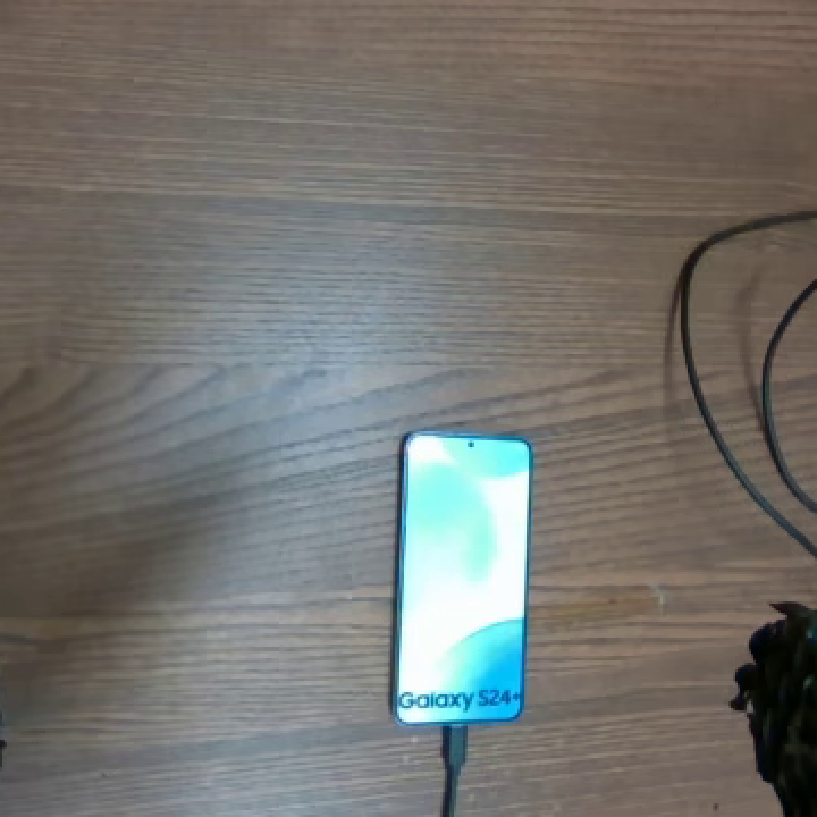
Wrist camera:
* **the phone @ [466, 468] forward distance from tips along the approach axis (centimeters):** 28
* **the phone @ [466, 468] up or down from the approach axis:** down
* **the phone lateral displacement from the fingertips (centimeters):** 6 to the right
